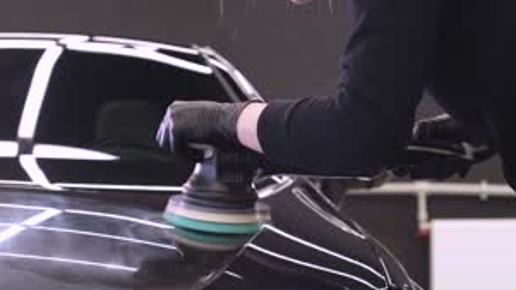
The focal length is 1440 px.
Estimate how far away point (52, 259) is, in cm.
211.6
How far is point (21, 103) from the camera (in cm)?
305.5
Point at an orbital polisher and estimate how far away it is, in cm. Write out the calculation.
Pixel: (220, 194)
Opposite edges: (179, 227), (259, 160)
Apparent span = sqrt((259 - 179)^2 + (227 - 160)^2) = 104 px
True span ≈ 17.0 cm
Distance from the camera = focal length * true span / apparent span = 1440 * 17.0 / 104 = 235.4 cm
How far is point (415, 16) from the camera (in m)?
1.838
